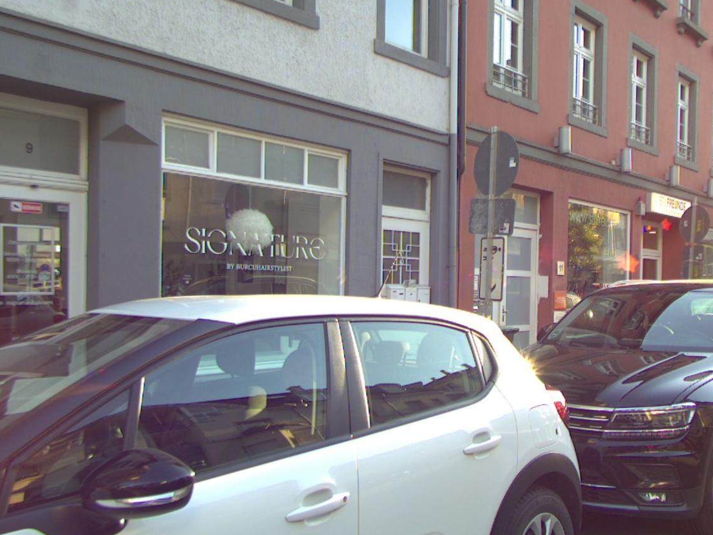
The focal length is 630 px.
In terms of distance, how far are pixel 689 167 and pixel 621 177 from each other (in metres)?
3.52

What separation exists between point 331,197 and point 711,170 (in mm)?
11871

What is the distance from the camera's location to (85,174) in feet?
20.6

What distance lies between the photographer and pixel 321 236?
8.33 meters

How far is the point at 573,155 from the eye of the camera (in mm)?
11048

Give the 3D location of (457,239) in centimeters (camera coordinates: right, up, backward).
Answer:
(145, 37, -889)

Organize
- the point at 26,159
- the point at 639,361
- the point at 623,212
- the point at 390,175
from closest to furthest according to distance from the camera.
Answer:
the point at 639,361
the point at 26,159
the point at 390,175
the point at 623,212

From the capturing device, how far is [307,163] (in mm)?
7445

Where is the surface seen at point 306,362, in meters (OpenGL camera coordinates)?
(-0.30, -0.55, -3.75)

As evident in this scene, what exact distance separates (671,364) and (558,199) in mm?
7300

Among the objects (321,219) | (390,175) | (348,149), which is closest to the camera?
(348,149)

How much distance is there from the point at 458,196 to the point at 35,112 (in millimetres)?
5293

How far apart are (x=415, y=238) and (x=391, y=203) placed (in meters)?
1.02

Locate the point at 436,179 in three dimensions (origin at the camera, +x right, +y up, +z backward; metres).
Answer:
(1.14, 1.19, -8.86)

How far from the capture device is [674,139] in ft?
45.8

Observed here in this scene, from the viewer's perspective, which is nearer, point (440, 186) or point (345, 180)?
point (345, 180)

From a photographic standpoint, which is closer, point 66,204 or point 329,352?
point 329,352

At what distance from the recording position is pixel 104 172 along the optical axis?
5987 mm

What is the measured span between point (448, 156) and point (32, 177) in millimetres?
5235

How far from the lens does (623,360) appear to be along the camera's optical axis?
407 centimetres

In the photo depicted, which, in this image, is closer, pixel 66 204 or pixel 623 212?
pixel 66 204

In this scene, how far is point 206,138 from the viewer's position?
6.82 metres

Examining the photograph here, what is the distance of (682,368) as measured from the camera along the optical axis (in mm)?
3811
